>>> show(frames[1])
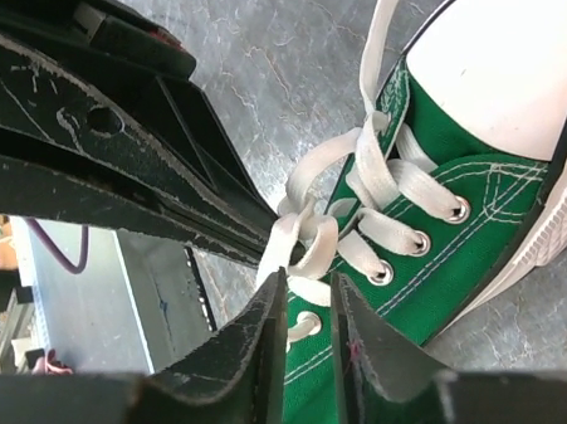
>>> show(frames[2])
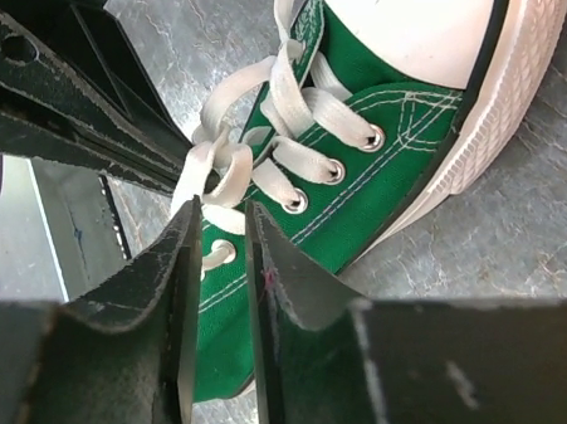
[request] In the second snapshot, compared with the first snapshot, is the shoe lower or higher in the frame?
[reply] Higher
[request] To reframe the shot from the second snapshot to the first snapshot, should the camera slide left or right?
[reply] Left
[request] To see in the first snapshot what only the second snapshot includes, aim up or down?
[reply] Down
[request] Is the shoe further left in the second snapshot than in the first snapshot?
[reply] Yes
